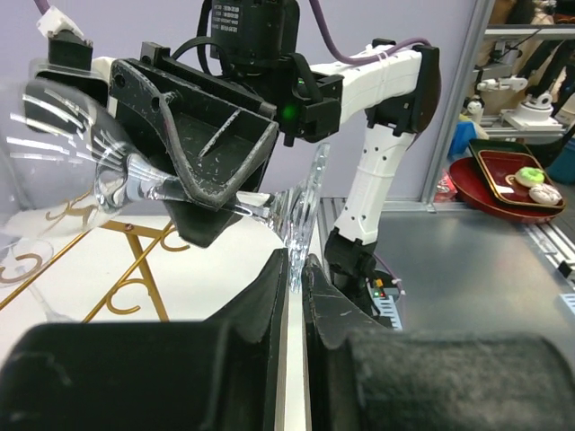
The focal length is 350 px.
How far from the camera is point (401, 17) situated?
684 millimetres

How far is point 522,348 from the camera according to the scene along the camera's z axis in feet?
0.10

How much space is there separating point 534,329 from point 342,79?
594 mm

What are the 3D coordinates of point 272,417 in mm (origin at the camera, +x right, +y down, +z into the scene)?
(-4, 40, 70)

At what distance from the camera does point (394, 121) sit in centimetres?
50.5

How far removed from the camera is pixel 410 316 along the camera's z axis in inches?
25.95

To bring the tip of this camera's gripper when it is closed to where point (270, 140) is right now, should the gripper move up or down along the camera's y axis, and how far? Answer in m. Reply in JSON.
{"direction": "up", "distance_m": 0.062}

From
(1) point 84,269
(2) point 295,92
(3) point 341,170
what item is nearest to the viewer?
(2) point 295,92

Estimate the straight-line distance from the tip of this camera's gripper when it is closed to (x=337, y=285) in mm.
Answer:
550

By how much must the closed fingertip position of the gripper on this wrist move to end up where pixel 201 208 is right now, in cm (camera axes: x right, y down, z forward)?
(-4.3, -2.3, 1.5)

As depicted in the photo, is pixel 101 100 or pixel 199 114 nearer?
pixel 199 114

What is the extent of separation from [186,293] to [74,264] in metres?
0.28

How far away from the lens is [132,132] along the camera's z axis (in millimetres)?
212

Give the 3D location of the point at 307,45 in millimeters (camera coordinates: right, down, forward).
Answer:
(32, -348, 712)

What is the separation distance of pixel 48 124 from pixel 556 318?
0.82 meters

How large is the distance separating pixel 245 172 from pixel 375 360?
0.506 ft

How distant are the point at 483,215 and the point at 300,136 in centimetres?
76.0

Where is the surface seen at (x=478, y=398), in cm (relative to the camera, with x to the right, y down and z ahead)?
(1.6, 1.5, 2.9)

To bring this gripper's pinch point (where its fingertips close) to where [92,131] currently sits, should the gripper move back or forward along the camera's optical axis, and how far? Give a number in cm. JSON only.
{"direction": "forward", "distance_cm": 2.7}

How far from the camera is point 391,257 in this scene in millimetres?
790

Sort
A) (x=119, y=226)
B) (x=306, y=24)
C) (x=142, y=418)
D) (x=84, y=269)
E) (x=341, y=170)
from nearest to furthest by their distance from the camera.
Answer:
1. (x=142, y=418)
2. (x=119, y=226)
3. (x=306, y=24)
4. (x=84, y=269)
5. (x=341, y=170)

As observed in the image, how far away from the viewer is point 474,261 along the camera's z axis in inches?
30.46

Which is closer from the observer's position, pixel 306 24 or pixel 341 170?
pixel 306 24

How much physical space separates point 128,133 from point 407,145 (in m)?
0.42

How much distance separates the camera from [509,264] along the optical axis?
766 mm

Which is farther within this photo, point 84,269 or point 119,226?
point 84,269

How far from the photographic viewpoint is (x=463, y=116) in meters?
1.20
